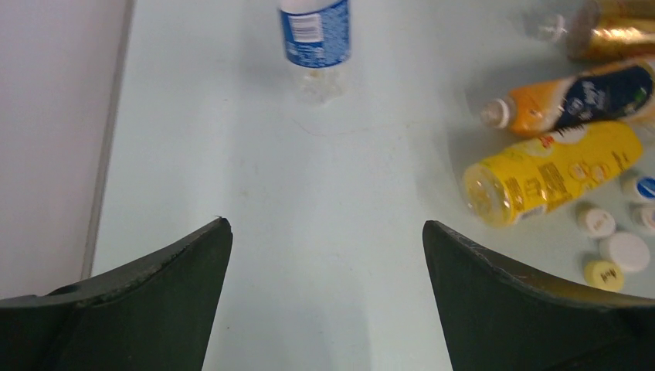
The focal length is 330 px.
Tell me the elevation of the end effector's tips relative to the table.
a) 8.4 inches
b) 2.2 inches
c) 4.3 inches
a)
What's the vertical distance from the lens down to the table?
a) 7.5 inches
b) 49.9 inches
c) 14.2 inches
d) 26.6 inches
c)
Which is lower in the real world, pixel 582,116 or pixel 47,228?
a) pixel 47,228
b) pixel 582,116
a)
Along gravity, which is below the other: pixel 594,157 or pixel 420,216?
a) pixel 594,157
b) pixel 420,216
b)
